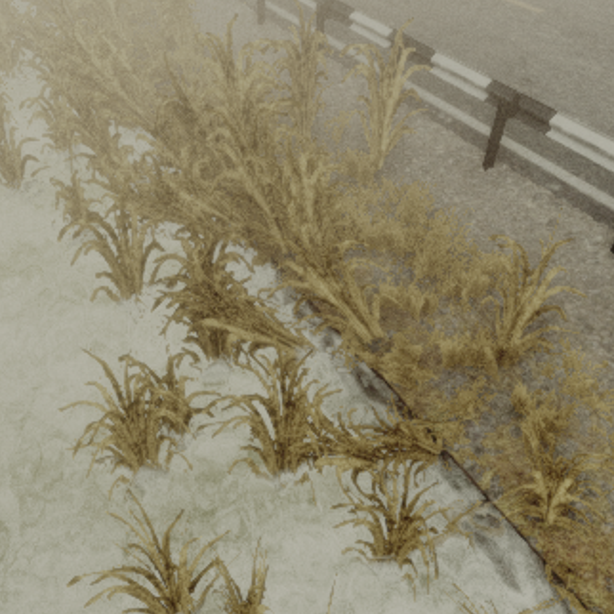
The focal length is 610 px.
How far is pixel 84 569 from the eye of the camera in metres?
4.89

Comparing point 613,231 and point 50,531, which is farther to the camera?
point 613,231

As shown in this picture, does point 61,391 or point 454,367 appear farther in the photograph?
point 61,391

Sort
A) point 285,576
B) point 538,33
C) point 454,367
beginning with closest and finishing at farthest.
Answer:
point 285,576
point 454,367
point 538,33

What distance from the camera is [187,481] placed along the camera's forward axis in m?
5.54

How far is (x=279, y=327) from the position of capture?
5.59m

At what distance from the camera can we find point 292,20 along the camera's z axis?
11.7 metres

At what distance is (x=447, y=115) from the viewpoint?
353 inches

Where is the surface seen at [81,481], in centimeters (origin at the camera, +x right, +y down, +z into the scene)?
(-213, 164, 548)

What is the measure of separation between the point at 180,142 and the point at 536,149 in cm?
453

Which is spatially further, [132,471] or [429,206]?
[429,206]

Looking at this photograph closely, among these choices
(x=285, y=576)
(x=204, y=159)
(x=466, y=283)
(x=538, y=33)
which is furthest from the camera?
(x=538, y=33)

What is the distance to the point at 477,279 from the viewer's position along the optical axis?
616cm

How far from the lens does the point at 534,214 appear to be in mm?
7416

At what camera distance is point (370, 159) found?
7723mm

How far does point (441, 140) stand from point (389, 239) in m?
2.60

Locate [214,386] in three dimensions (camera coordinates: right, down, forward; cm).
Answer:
(-98, 83, 621)

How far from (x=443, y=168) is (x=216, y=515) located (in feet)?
17.3

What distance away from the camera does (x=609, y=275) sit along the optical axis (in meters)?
6.65

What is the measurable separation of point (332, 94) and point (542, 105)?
11.1ft

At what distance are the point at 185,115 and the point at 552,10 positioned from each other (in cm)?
791

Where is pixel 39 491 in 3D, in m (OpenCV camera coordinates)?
(-2.50, 1.72, 5.39)

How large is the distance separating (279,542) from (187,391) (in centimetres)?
191
